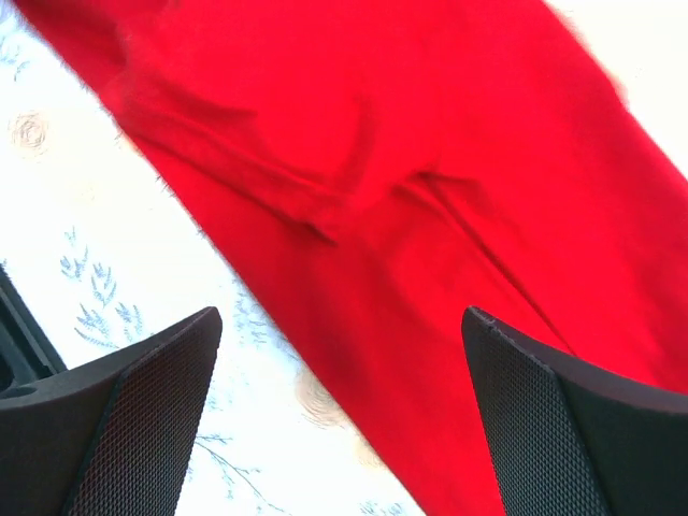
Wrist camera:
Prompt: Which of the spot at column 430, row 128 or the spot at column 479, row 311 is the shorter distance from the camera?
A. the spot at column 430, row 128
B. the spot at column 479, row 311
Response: B

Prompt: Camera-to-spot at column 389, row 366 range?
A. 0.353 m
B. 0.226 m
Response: B

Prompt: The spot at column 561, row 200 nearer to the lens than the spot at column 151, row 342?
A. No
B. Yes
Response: A

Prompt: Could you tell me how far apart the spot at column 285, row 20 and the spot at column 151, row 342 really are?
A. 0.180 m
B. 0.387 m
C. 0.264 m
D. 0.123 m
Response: A

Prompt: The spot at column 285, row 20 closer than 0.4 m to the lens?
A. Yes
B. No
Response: A

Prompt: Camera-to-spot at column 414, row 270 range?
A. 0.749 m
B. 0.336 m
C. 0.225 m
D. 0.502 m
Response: C

